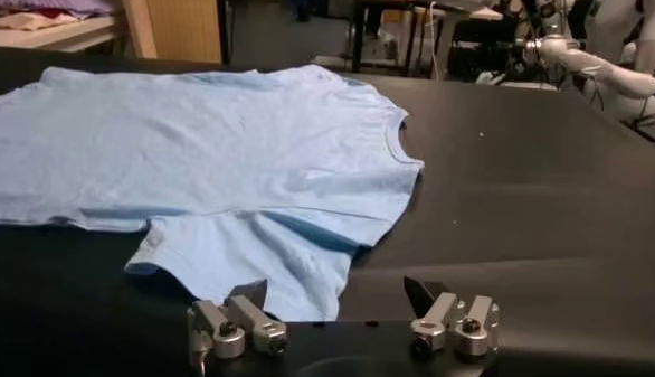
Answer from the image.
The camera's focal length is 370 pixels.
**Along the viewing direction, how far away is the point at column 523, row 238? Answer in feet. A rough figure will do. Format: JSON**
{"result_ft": 1}

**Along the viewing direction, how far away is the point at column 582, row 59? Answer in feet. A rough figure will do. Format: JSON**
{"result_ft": 5}

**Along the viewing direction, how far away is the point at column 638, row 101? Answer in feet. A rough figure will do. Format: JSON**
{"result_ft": 5}

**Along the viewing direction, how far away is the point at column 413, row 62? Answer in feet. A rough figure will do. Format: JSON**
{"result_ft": 12}

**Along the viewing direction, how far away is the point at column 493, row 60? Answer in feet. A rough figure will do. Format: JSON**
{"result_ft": 12}

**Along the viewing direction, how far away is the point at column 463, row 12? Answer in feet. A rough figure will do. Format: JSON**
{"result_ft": 5}

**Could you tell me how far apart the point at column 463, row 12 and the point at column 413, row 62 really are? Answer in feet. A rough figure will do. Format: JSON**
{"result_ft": 7}

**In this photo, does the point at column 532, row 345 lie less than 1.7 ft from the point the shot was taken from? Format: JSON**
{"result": true}

